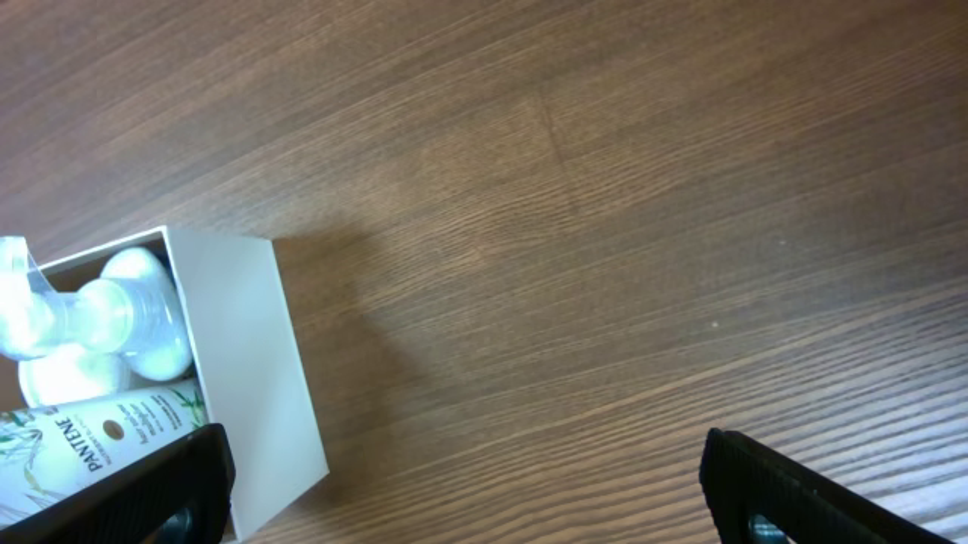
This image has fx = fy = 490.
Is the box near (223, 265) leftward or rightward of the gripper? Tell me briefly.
I'm going with left.
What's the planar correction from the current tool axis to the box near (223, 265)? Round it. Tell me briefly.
Go 17 cm to the left and 6 cm down.
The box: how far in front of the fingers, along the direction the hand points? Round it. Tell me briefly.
22 cm along the approach axis.
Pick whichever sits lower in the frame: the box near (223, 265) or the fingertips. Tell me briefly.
The fingertips are lower in the frame.
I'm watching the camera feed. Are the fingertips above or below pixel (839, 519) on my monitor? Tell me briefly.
In the camera image, the fingertips are above pixel (839, 519).
